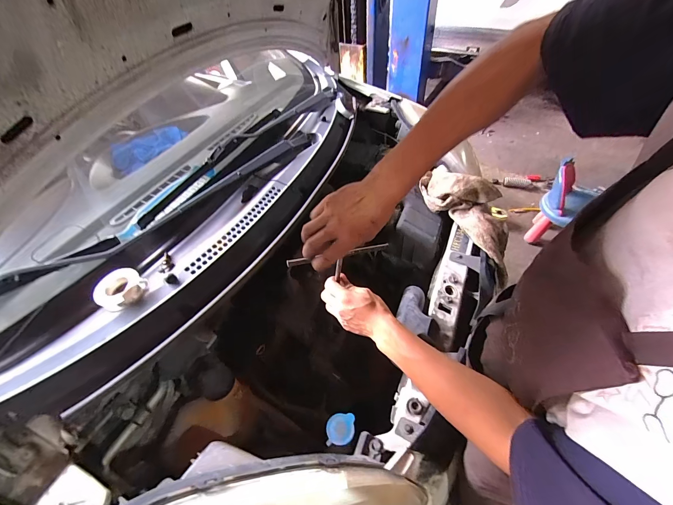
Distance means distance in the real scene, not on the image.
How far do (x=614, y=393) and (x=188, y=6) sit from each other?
0.704m

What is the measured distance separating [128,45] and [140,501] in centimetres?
59.4

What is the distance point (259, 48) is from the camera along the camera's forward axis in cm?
69.3

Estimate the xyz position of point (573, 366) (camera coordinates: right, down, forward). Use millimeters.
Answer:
(194, 94, 238)

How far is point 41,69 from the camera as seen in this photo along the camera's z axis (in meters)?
0.326

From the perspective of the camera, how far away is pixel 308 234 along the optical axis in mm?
404

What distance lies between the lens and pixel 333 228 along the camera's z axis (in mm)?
388

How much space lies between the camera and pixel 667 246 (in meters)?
0.196

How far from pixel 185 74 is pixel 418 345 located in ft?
2.030

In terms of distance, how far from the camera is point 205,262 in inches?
20.22

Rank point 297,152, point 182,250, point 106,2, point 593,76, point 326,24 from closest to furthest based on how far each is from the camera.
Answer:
1. point 593,76
2. point 106,2
3. point 182,250
4. point 297,152
5. point 326,24

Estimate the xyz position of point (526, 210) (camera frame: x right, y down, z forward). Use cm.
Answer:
(134.4, -29.4, 205.4)

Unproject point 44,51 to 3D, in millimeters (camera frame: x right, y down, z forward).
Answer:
(-324, -222, 321)

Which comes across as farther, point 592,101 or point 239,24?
point 239,24

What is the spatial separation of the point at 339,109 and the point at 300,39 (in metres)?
0.206

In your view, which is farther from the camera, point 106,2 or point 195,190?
point 195,190

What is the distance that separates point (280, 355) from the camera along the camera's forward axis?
63.2 cm

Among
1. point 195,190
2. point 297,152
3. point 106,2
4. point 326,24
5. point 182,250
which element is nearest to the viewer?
point 106,2

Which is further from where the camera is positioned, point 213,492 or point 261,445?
point 261,445

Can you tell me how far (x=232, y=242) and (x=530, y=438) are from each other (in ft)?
1.640

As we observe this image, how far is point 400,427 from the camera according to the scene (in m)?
0.485

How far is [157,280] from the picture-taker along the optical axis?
1.595ft

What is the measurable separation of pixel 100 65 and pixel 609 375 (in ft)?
2.068
